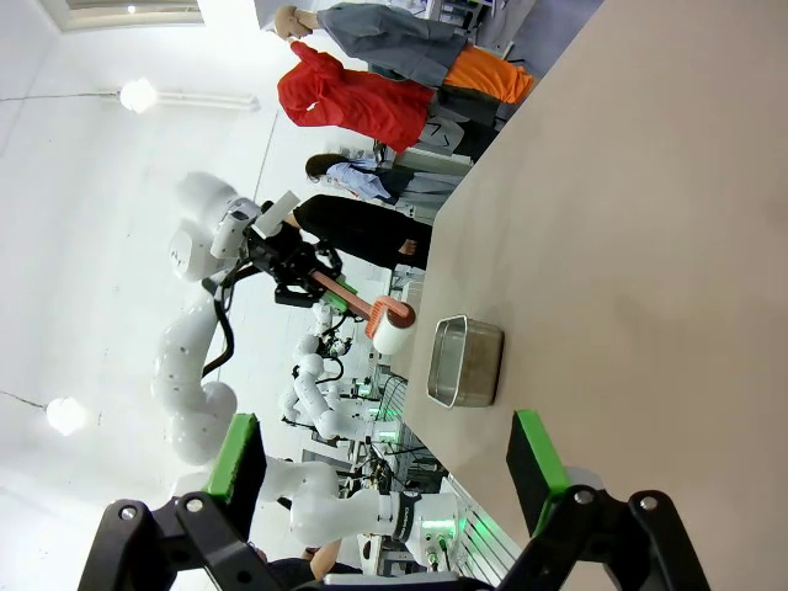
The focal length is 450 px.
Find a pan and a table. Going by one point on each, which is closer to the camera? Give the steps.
Pan: at (464, 361), depth: about 55.0 cm
Table: at (616, 248), depth: about 35.2 cm
Depths: 35.2 < 55.0
Closer to the camera: table
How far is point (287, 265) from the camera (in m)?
0.652
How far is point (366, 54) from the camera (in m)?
1.870
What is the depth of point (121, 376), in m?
3.902
